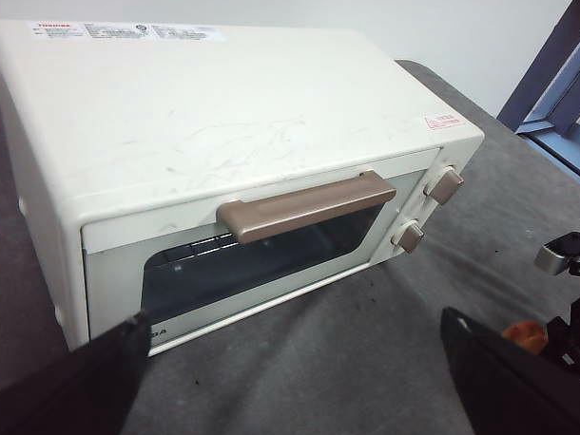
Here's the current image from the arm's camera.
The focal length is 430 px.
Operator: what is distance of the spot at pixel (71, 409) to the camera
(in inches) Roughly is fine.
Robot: That's 3in.
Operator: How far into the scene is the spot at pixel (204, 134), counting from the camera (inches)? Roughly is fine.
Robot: It's 11in away.
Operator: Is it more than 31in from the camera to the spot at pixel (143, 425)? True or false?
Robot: false
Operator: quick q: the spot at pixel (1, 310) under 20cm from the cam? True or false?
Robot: false
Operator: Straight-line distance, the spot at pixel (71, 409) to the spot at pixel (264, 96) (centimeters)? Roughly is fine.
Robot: It comes to 28cm.
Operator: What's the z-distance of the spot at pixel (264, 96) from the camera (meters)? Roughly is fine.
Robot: Somewhere near 0.34m.
